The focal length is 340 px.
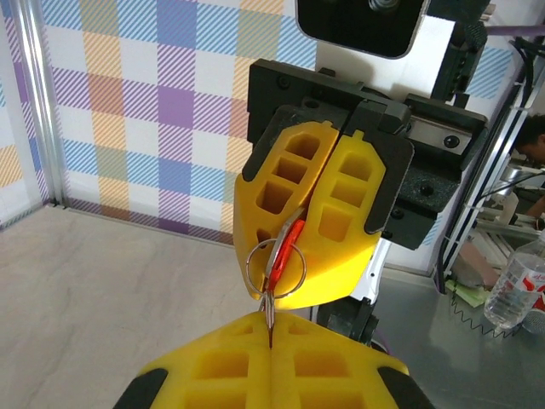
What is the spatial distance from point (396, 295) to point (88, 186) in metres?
0.84

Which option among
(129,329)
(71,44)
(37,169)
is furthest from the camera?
(37,169)

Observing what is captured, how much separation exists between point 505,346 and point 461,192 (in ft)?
1.05

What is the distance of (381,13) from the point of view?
0.354 feet

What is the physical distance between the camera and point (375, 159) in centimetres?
11.5

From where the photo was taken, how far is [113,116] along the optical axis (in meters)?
0.81

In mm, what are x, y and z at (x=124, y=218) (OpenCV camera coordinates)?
(-404, 37, 943)

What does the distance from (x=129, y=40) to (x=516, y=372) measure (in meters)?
1.01

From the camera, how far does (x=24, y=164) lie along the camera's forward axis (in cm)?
81.6

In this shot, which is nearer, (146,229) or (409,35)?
(409,35)

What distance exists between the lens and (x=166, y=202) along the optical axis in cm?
89.5

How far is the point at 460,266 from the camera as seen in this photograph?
801 mm

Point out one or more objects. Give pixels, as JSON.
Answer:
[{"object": "clear plastic bottle", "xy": [521, 290]}]

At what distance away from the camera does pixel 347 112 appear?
0.13m

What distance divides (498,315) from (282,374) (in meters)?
0.82

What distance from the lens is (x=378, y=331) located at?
648 millimetres

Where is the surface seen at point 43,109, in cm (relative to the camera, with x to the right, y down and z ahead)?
(-54.1, -23.2, 80.0)

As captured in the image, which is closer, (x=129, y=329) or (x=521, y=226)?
(x=129, y=329)
